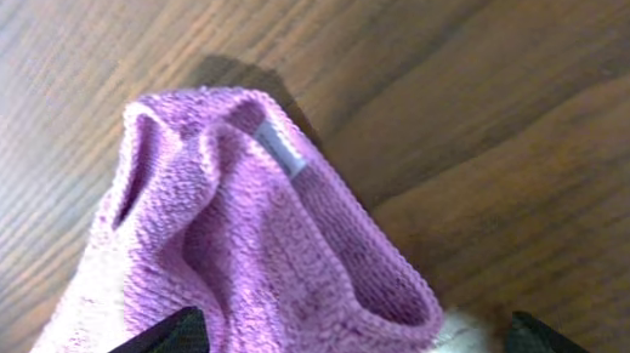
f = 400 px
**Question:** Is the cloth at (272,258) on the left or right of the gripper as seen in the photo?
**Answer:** Left

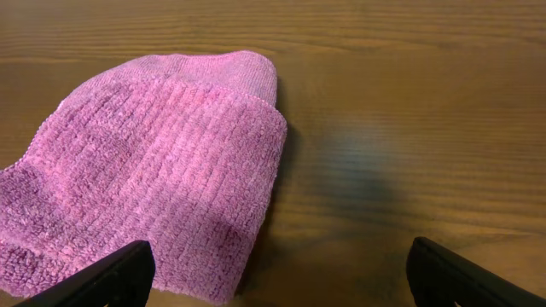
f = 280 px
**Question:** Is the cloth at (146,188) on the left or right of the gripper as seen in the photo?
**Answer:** Left

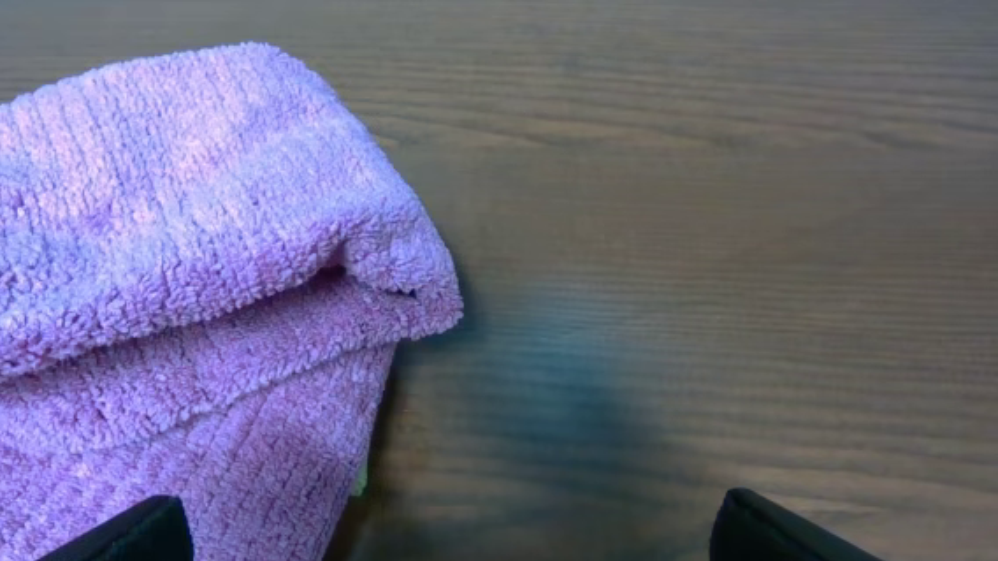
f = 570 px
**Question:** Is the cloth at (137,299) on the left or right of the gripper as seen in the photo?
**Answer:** Left

